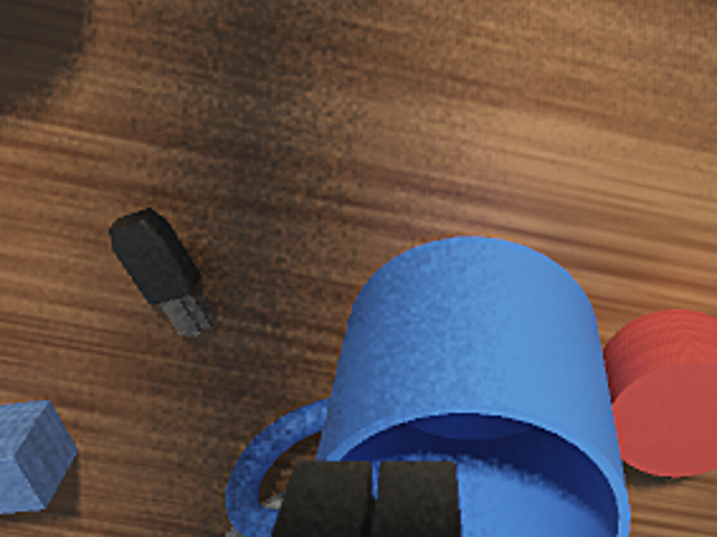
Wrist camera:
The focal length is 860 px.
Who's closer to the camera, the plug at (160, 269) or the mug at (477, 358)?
The mug

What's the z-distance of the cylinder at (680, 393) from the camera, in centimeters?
25.8 cm

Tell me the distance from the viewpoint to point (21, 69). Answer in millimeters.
262 mm

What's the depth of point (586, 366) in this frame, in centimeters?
23.6 cm

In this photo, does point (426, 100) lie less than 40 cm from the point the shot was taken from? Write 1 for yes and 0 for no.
1

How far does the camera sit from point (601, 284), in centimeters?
27.4 cm

